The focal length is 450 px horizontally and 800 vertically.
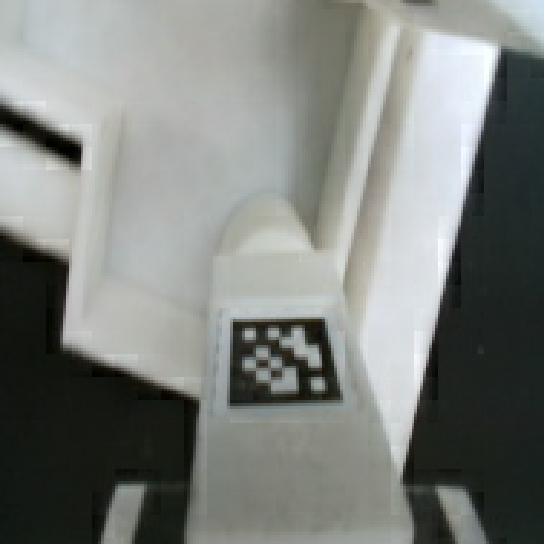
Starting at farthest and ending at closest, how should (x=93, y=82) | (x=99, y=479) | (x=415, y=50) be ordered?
1. (x=99, y=479)
2. (x=93, y=82)
3. (x=415, y=50)

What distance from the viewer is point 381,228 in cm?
12.2

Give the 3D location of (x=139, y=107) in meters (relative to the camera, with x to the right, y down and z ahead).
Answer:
(-0.040, -0.028, 0.137)

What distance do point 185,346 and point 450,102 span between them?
8.3 cm

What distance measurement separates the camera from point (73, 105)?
0.385 feet

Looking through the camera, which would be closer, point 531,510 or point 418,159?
point 418,159

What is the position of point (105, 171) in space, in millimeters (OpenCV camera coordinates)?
(-46, -16, 124)

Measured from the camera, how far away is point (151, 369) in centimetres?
12.6

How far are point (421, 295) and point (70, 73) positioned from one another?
107 millimetres

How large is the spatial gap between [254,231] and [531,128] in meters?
0.09

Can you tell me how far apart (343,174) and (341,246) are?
1.1 centimetres

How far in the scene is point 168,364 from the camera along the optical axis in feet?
0.42

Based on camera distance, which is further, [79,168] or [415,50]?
[79,168]

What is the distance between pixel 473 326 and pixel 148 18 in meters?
0.12

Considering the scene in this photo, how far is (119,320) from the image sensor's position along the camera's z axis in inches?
5.25

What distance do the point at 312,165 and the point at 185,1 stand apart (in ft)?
0.15

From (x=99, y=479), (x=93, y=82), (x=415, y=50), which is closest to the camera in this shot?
(x=415, y=50)

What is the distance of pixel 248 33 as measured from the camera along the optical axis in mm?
136

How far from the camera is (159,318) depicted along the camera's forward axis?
5.60 inches

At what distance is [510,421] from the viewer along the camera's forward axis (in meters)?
0.17

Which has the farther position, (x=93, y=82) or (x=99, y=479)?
(x=99, y=479)

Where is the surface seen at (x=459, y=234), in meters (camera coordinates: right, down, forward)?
(0.063, -0.007, 0.155)

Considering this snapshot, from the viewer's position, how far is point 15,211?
12.3 centimetres
